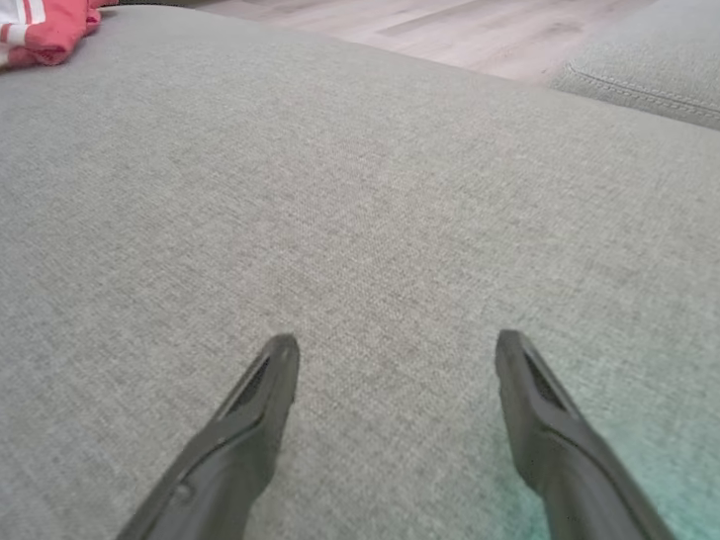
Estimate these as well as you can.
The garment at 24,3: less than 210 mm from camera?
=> No.
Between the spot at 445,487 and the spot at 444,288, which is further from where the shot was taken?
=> The spot at 444,288, it's more distant.
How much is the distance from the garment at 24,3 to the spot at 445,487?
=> About 413 mm.
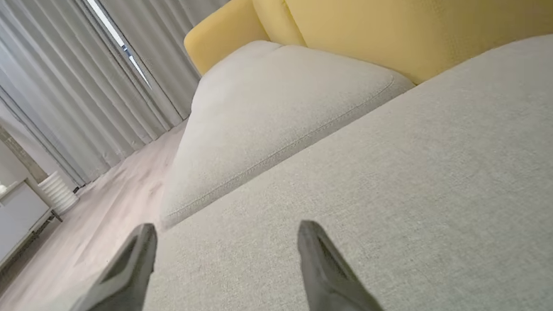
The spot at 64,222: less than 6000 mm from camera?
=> Yes.
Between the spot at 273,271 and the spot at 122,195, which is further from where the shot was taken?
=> The spot at 122,195, it's more distant.
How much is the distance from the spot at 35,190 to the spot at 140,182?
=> About 1081 mm.
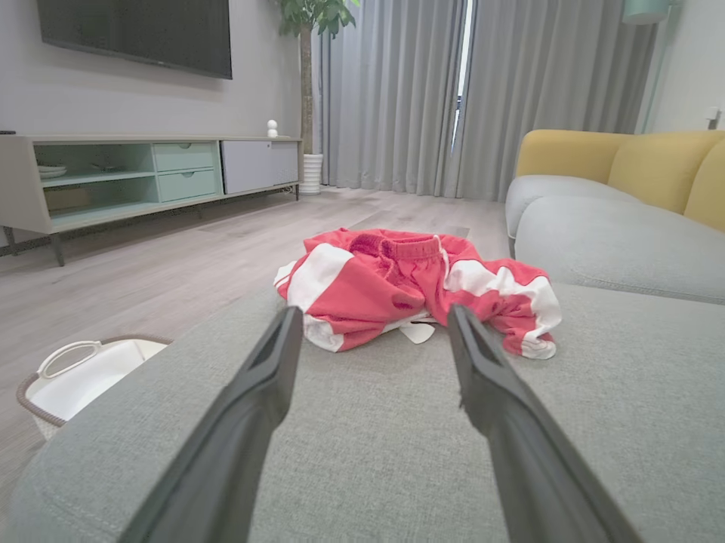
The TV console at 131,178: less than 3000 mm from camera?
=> Yes.
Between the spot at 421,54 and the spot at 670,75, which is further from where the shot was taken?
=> The spot at 421,54, it's more distant.
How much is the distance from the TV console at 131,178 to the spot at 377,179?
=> About 2516 mm.
